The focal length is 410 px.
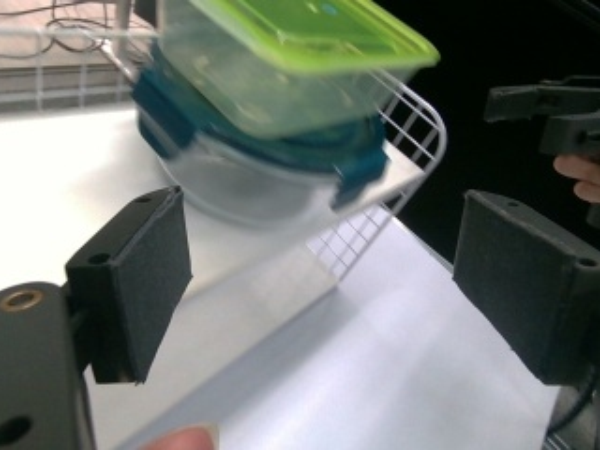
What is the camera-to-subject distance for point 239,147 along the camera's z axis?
190mm

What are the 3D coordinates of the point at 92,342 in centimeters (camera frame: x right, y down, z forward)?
(-3.8, 2.1, 7.4)

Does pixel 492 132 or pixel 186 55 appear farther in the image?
pixel 492 132

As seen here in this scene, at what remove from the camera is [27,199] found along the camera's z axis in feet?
0.689

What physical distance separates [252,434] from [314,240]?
273mm

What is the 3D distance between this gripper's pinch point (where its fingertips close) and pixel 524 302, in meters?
0.053

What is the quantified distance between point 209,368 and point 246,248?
193 mm

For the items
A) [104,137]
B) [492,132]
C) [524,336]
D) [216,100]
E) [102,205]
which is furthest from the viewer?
[492,132]

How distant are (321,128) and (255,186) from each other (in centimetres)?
4.9

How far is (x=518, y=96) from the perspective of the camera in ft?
1.028

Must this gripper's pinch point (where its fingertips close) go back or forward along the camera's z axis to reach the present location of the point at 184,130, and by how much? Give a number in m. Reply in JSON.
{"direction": "forward", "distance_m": 0.081}

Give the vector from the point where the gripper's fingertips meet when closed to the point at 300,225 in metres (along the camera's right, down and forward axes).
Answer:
(-0.003, 0.005, 0.157)

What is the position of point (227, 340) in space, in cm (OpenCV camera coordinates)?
(-7.2, 11.5, 40.3)

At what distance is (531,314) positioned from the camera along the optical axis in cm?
8.2

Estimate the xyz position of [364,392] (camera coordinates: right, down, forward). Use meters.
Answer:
(0.070, 0.182, 0.441)

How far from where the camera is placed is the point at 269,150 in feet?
0.636

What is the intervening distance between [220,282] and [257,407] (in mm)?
220

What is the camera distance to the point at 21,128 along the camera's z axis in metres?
0.239

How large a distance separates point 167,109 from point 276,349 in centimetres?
31.0

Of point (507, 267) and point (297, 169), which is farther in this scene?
point (297, 169)

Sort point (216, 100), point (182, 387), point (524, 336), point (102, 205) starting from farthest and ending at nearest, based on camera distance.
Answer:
point (182, 387) → point (102, 205) → point (216, 100) → point (524, 336)

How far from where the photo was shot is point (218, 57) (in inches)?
7.34

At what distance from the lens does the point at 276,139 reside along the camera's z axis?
7.90 inches

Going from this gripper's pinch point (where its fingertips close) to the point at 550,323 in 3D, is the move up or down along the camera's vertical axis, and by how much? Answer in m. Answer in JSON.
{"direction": "down", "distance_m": 0.023}

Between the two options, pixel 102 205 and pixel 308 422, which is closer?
pixel 102 205

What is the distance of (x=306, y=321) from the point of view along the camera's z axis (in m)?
0.476

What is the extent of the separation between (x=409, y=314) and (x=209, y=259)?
401 mm
